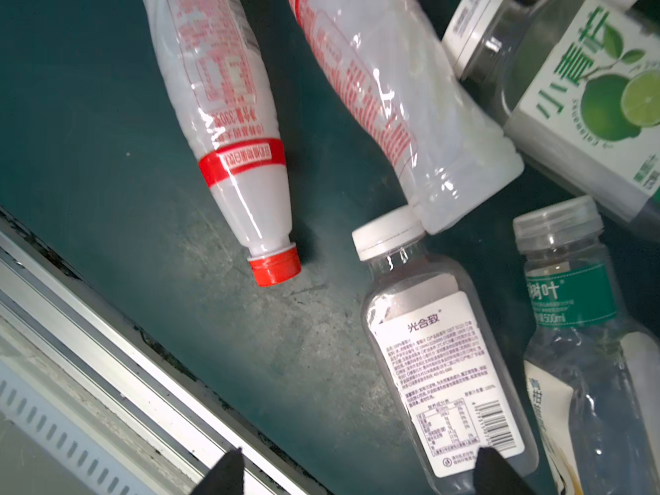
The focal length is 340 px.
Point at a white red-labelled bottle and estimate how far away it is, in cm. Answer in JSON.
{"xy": [202, 36], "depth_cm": 16.4}
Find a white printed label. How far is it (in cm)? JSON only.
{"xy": [431, 341], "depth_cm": 18.1}
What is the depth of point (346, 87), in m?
0.17
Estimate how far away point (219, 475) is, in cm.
8.2
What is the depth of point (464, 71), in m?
0.17
